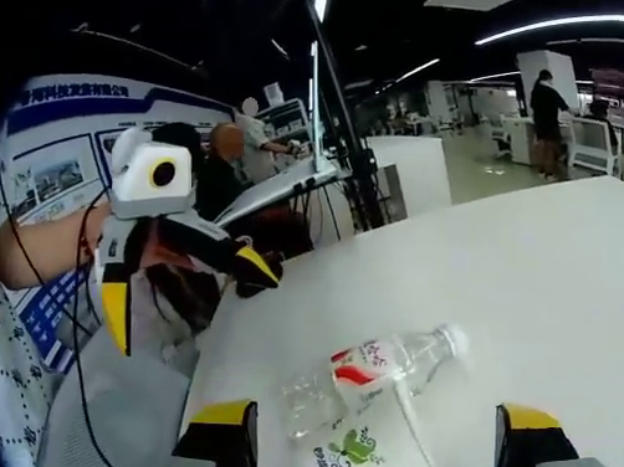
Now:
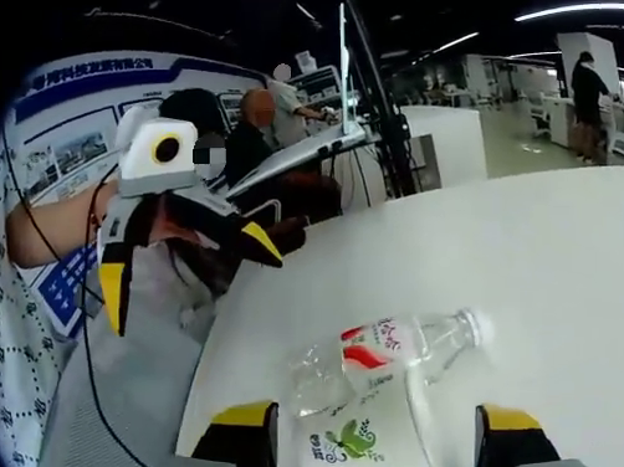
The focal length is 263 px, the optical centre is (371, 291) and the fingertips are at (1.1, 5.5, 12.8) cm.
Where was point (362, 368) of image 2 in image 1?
[353, 385]
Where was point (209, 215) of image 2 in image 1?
[203, 239]
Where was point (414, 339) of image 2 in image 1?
[397, 356]
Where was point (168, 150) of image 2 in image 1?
[164, 175]
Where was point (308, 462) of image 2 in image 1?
out of view
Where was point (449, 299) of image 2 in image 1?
[425, 318]
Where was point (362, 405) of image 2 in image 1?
[359, 416]
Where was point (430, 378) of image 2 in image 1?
[415, 390]
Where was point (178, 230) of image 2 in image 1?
[169, 255]
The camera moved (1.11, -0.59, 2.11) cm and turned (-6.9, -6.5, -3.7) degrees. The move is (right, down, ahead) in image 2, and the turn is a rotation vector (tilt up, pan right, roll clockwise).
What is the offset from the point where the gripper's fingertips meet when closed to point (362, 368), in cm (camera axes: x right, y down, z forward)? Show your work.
In image 1: (353, 385)
Lens distortion: too large to triangulate
Estimated depth ≈ 17.3 cm
Right of the camera ≈ -0.7 cm
Down from the camera ≈ 5.2 cm
From the fingertips = (right, down, depth) - fingertips = (-0.7, 5.2, 17.3) - (1.1, 5.5, 12.8) = (-1.8, -0.3, 4.5) cm
Between the fingers? no
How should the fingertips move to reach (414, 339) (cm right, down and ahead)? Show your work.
In image 1: (397, 356)
Lens distortion: small
Corrected for the turn = (397, 356) rotated by (6.9, 6.5, 3.7) degrees = (423, 326)
Disparity in y = 326 - 339 = -13 px
Pixels from centre = 326 - 291 = 35 px
Depth = (focal length · move down - pixels from centre · move ahead) / disparity = (263 · (-0.59) - 35 · 2.11) / (-13) = (-155.17 - 73.85) / (-13) = -229.02 / (-13) = 17.6 cm
Right of the camera = (x - centre x) · depth / focal length = (414 - 371) · 17.6 / 263 = 2.9 cm
Down from the camera = (y - centre y) · depth / focal length = (339 - 291) · 17.6 / 263 = 3.2 cm
From the fingertips = (right, down, depth) - fingertips = (2.9, 3.2, 17.6) - (1.1, 5.5, 12.8) = (1.8, -2.3, 4.8) cm
Between the fingers? no
